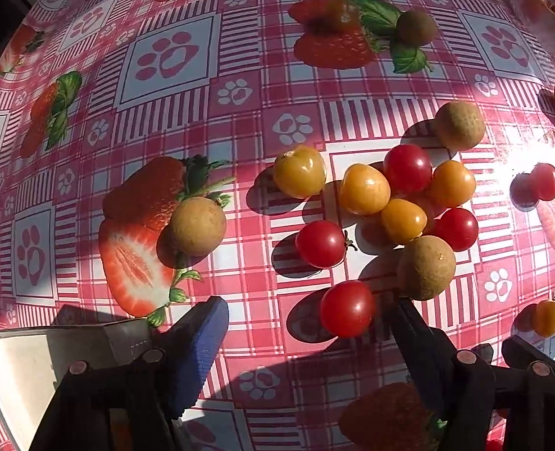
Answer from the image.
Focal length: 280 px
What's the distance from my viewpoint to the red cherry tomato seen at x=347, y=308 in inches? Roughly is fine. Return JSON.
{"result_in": 4}
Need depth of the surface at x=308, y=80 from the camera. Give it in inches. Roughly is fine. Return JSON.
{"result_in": 5}
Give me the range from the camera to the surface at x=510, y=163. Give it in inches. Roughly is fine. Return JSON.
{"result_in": 5}
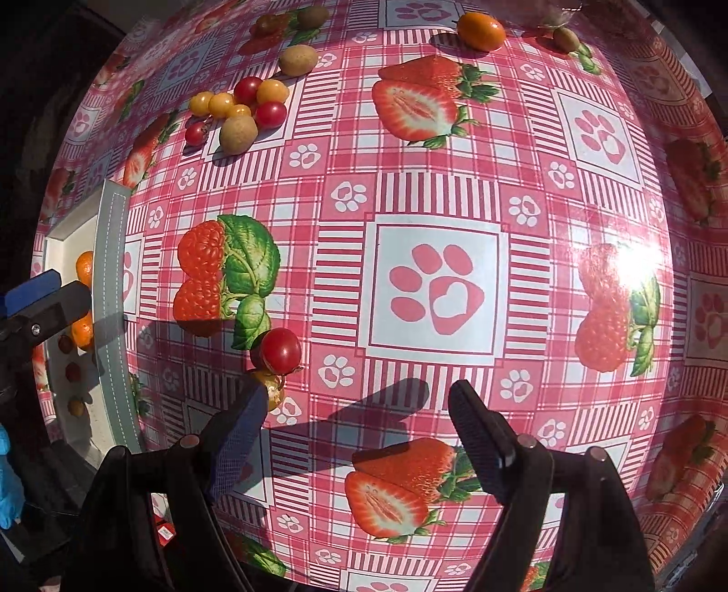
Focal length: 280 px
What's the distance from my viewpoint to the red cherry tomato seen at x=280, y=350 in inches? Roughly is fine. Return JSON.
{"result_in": 5}
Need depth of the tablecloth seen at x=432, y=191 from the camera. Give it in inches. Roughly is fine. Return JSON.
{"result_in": 5}
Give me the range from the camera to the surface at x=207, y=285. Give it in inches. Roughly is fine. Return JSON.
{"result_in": 6}
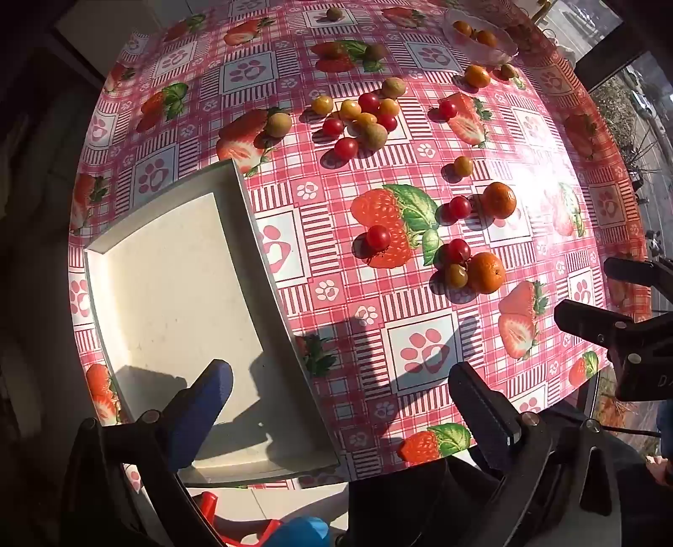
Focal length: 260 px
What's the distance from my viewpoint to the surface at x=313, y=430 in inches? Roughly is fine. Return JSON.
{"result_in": 9}
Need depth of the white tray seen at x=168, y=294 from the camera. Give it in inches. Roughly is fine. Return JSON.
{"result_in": 9}
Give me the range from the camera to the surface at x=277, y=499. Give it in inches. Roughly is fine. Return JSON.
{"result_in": 31}
